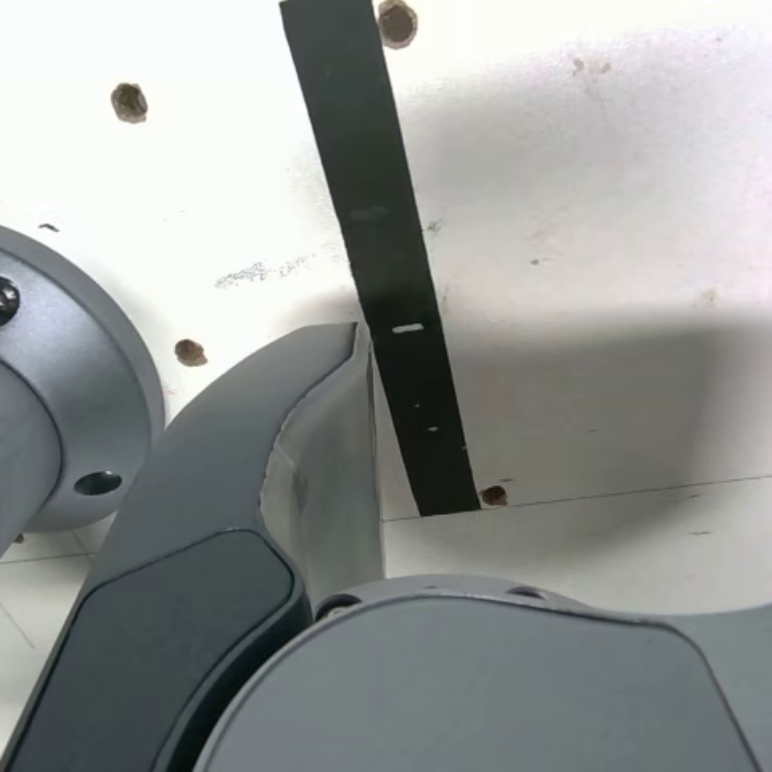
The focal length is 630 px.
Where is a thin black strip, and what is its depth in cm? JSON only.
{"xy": [332, 32], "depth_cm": 13.5}
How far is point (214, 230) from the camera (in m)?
0.16
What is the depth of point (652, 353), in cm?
16.9
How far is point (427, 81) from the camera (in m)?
0.14
